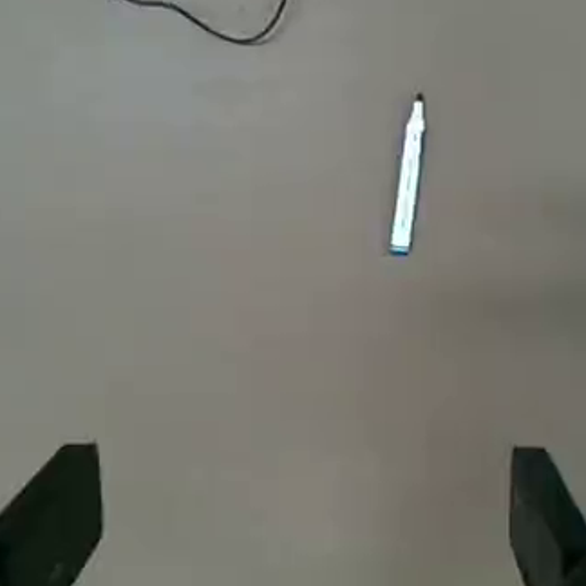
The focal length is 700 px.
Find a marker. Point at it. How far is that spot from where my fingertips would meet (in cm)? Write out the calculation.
Where the fingertips would meet: pixel (309, 458), depth ~ 15.6 cm
Marker: pixel (407, 174), depth ~ 59.7 cm
Forward = object depth - fingertip depth = 59.7 - 15.6 = 44.1 cm
Right of the fingertips ~ 6.0 cm
Down from the fingertips ~ -9.8 cm
Straight-line distance = sqrt(forward**2 + right**2 + down**2) = sqrt(44.1**2 + 6.0**2 + (-9.8)**2) = 45.6 cm
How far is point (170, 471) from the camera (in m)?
0.658
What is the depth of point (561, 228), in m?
0.600
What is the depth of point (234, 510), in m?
0.659
